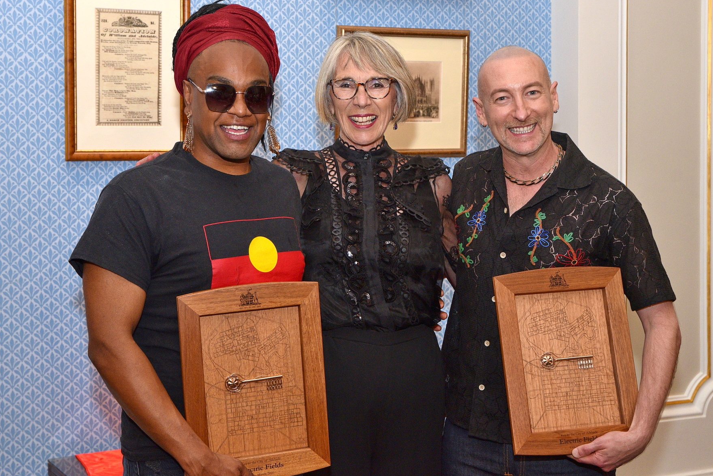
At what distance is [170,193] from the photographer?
5.82 ft

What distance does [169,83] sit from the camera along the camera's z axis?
300cm

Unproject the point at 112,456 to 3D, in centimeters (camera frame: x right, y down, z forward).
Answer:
(-105, 94, 295)

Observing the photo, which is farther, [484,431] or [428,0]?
[428,0]

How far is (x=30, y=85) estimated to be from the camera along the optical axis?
283cm

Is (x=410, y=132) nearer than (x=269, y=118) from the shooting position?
No

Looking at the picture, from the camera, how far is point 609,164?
138 inches

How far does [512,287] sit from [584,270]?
0.22m

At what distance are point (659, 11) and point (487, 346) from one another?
235cm

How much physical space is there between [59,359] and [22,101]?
110 centimetres

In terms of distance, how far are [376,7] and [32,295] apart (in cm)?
203

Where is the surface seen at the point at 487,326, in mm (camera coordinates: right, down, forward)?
(422, 287, 2216)

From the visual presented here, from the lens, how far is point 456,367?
231cm

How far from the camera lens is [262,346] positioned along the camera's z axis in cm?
178

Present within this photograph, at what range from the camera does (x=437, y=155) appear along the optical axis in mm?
3483

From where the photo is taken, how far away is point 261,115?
1917mm

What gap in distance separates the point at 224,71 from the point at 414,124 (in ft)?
5.61

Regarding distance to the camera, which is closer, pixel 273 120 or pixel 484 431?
pixel 484 431

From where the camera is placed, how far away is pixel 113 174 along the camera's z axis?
3.01 m

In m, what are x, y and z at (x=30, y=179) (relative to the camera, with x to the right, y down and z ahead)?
(-1.36, -0.25, 2.86)

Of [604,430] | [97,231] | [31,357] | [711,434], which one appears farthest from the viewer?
[711,434]

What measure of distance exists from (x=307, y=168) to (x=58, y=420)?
165 centimetres

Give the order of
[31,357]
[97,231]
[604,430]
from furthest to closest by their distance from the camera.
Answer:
[31,357] > [604,430] > [97,231]
